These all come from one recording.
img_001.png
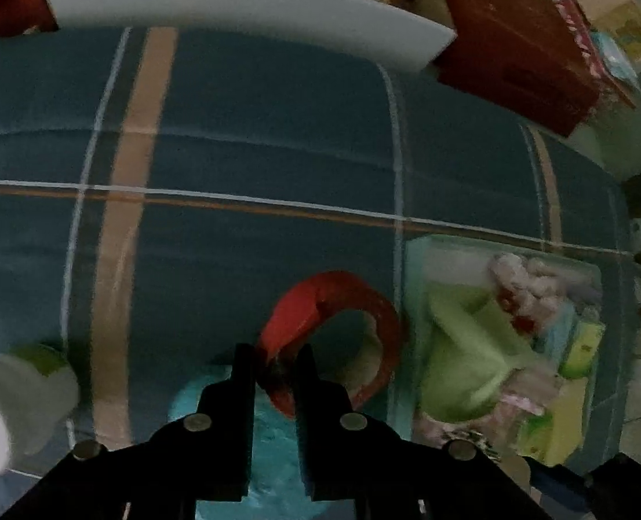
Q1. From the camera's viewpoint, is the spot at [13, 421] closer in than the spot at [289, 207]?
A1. Yes.

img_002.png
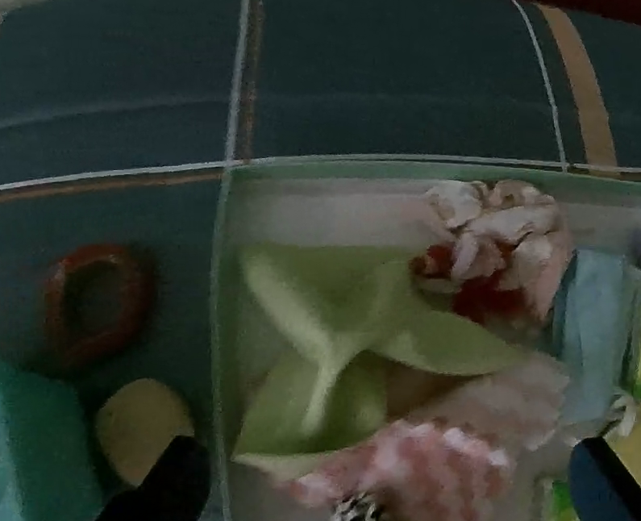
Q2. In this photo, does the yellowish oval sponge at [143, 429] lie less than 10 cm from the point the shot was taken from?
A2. No.

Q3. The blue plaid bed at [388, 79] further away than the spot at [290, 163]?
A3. Yes.

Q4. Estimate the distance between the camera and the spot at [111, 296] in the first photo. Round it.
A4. 20 cm.

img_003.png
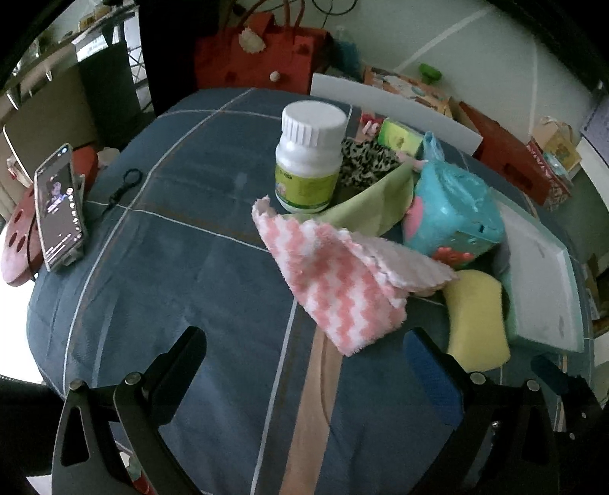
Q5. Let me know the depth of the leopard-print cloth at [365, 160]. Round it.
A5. 20 cm.

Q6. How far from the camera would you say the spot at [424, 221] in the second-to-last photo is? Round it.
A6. 26 cm.

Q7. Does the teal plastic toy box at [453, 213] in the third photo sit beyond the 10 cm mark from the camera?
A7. Yes.

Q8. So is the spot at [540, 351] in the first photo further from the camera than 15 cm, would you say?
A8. Yes.

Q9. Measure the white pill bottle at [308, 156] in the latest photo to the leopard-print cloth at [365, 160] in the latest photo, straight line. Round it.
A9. 7 cm.

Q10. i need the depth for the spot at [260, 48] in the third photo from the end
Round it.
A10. 26 cm.

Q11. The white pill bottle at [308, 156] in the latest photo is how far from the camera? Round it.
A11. 17 cm.

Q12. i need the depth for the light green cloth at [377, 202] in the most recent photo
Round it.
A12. 20 cm.

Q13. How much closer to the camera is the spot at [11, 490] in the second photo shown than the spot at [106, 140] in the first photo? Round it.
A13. 7 cm.

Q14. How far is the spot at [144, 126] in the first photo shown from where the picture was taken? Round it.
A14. 22 cm.

